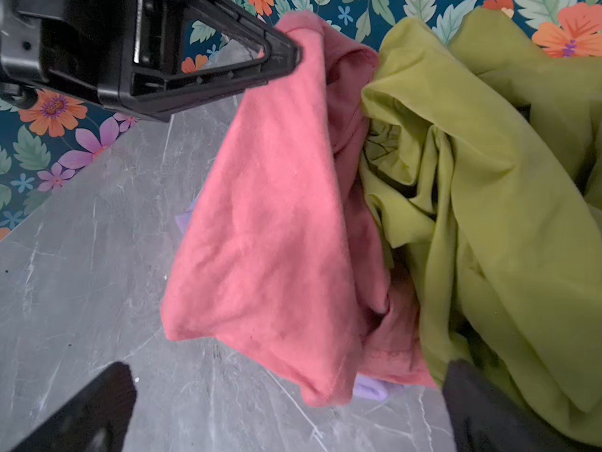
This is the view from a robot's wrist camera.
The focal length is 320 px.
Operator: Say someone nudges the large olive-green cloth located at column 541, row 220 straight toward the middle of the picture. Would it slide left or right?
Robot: left
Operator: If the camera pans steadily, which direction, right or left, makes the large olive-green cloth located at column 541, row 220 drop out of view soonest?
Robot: left
